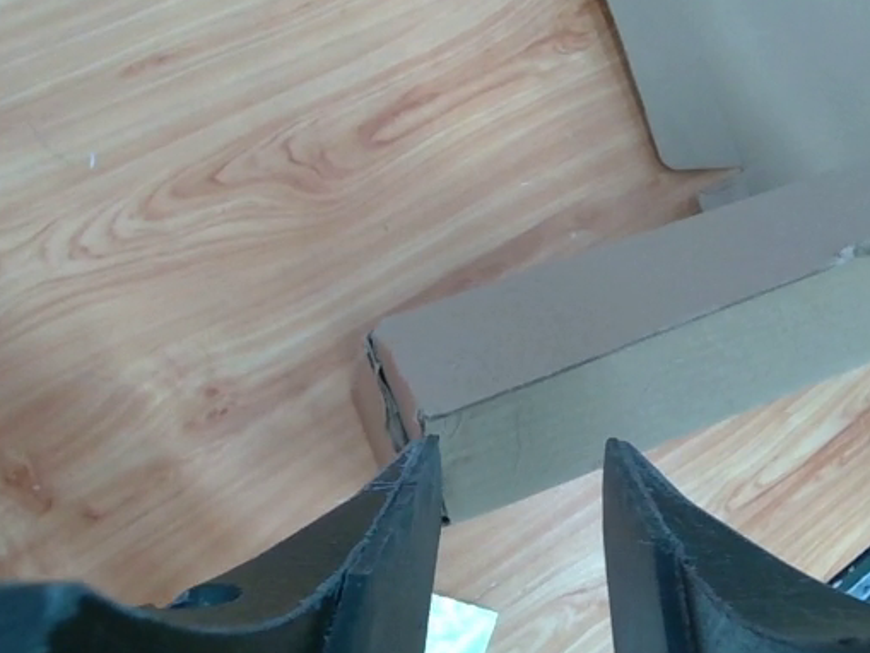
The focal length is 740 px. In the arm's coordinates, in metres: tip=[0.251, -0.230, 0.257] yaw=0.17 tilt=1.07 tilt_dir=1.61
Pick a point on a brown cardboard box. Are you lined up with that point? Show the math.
Brown cardboard box: pixel (633, 341)
Going straight down, the gripper lands at: (464, 461)
Error right in the picture ≈ 0.045 m
Error up in the picture ≈ 0.035 m
Picture right, in the arm's axes = (cos(yaw), sin(yaw)) = (cos(0.17), sin(0.17)) = (0.986, 0.169)
Picture up, in the arm's axes = (-sin(yaw), cos(yaw)) = (-0.169, 0.986)
Move = error right × picture right + error up × picture up = 0.045 × (0.986, 0.169) + 0.035 × (-0.169, 0.986) = (0.038, 0.042) m
New position = tip + move = (0.251, -0.230) + (0.038, 0.042) = (0.289, -0.188) m
Distance to move = √(0.038² + 0.042²) = 0.057 m
Lined up (within 0.02 m)? 0.057 ≥ 0.02, so no
